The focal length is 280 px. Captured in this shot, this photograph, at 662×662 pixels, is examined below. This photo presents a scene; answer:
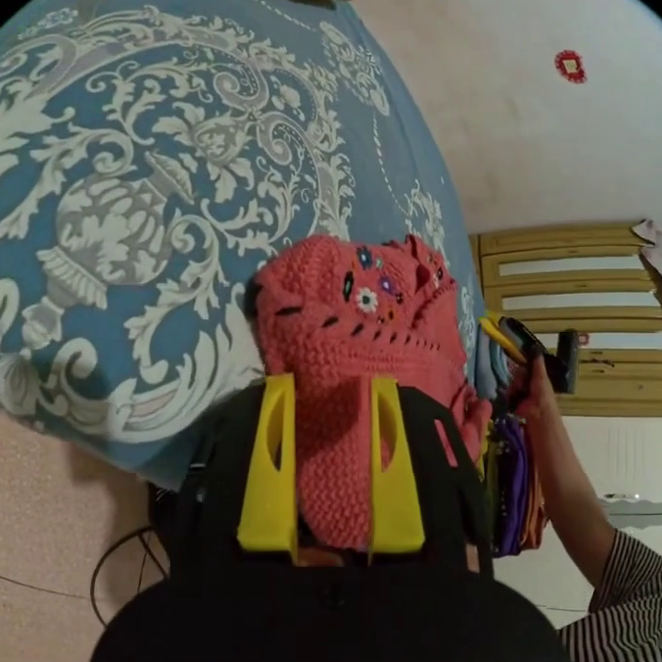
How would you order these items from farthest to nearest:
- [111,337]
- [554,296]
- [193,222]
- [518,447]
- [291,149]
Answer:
[554,296] → [518,447] → [291,149] → [193,222] → [111,337]

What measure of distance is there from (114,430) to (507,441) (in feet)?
2.963

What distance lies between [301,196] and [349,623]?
0.979 ft

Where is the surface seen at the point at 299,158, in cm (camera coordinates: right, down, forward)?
(-3.3, -18.4, 26.6)

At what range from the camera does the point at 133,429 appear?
0.120 meters

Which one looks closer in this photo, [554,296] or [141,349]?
[141,349]

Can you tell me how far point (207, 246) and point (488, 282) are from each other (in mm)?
2676

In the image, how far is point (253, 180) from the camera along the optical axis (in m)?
0.214

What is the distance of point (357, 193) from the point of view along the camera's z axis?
14.03 inches

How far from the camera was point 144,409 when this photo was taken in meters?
0.125

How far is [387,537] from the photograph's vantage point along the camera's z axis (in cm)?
5.4

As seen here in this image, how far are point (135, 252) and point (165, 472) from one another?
13.4cm

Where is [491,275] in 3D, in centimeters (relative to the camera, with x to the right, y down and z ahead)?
(149.0, -57.5, 235.3)

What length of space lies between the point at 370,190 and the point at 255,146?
213 mm

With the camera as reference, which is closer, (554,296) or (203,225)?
(203,225)

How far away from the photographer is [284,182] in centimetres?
24.4

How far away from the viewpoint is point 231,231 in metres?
0.192

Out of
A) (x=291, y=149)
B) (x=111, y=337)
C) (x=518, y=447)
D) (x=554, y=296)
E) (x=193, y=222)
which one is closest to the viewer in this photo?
(x=111, y=337)

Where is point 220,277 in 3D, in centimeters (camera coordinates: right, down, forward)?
(-7.4, -3.8, 18.0)

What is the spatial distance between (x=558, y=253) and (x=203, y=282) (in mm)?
3007

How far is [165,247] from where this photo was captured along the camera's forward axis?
0.150m

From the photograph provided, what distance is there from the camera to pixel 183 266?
0.521ft

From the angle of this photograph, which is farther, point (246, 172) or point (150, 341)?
point (246, 172)
